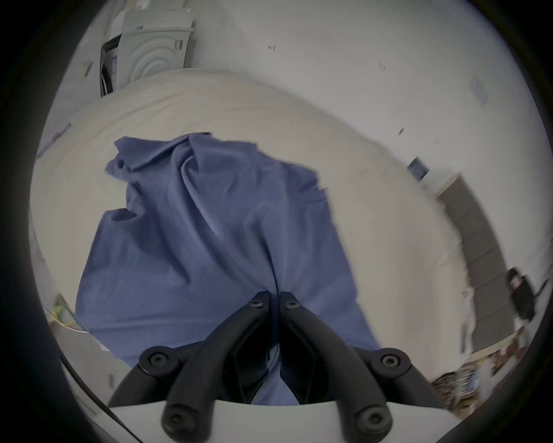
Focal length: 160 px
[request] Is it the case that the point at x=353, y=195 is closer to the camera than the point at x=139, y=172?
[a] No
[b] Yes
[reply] [a] No
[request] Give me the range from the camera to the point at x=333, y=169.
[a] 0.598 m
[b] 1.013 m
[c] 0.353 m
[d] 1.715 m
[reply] [c] 0.353 m
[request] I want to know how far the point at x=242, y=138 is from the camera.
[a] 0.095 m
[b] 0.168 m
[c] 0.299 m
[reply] [c] 0.299 m
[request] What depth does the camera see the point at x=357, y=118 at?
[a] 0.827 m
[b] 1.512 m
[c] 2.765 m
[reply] [a] 0.827 m
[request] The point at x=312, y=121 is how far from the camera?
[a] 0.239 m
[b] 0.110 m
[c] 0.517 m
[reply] [c] 0.517 m
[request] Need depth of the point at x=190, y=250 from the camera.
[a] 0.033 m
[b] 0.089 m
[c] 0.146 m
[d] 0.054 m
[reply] [c] 0.146 m
